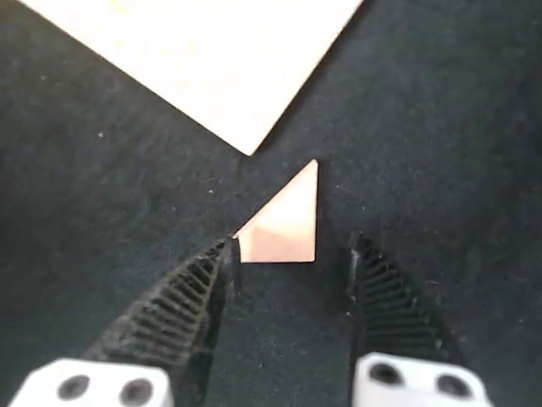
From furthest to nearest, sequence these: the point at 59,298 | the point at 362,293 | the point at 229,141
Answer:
the point at 59,298, the point at 229,141, the point at 362,293

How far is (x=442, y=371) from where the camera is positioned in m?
0.075

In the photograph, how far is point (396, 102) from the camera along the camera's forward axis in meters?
0.123

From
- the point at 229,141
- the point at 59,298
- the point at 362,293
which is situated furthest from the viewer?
the point at 59,298

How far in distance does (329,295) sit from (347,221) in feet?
0.101

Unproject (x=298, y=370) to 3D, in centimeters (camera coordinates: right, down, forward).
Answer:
(1.3, 7.2, 16.0)

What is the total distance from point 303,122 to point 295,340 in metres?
0.087

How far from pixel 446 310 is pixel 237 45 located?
0.124 metres

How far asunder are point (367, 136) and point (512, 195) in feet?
0.184

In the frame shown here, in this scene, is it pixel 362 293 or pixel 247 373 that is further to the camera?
pixel 247 373

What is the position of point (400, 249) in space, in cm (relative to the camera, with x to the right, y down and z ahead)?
(4.9, 1.9, 14.1)

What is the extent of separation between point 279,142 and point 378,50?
0.135 feet

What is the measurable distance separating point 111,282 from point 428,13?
14.0 cm

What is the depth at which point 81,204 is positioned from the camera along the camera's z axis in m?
0.134

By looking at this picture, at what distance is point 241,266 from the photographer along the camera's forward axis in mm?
142

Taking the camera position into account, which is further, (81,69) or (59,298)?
(59,298)

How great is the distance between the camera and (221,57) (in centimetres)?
11.6

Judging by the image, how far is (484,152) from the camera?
0.129 m

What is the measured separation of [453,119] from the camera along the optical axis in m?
0.125

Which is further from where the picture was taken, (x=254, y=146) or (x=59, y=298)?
(x=59, y=298)

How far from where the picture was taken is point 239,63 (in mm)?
116

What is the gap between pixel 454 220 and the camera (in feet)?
0.449

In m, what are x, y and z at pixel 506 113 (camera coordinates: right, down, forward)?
(0.077, -0.027, 0.125)
